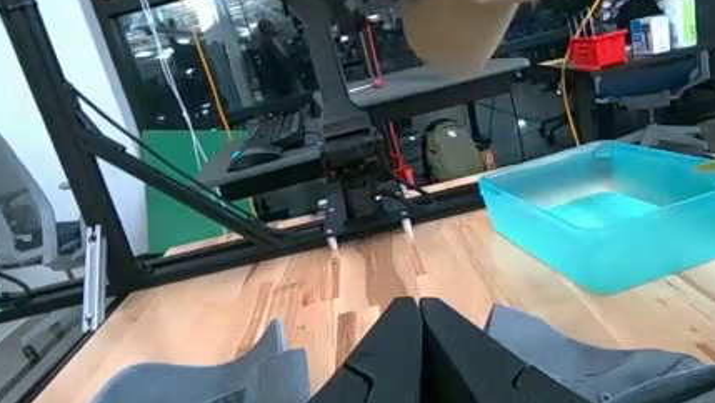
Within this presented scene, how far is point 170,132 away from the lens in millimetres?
3607

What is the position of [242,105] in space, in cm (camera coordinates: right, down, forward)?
(-79.6, -66.2, 382.2)

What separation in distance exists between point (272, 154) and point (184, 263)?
0.473m

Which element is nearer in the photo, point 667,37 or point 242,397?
point 242,397

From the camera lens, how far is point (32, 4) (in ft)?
2.337

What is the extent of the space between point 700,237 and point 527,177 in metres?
0.273

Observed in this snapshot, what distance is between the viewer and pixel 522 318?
1.278 ft

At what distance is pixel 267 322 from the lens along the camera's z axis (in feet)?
1.958

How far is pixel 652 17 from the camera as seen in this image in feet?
7.614

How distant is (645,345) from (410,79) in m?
1.128

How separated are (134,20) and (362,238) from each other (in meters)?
3.435

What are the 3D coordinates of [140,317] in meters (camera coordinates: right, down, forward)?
(-0.282, 0.151, 0.706)

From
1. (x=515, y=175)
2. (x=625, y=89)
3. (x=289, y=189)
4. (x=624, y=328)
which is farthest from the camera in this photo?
(x=625, y=89)

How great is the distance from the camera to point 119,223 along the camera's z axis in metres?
0.808

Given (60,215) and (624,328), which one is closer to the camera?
(624,328)

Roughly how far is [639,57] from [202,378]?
93.91 inches

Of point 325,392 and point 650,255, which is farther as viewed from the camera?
point 650,255

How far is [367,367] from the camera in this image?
2.86 inches

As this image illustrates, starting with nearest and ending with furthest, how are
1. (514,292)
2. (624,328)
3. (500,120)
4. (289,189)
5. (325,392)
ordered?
(325,392), (624,328), (514,292), (289,189), (500,120)

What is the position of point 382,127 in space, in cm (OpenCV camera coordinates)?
(5.6, -16.4, 121.4)

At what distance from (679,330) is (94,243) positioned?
0.729m

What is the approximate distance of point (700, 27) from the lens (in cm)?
228.3

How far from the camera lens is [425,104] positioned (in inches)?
47.83
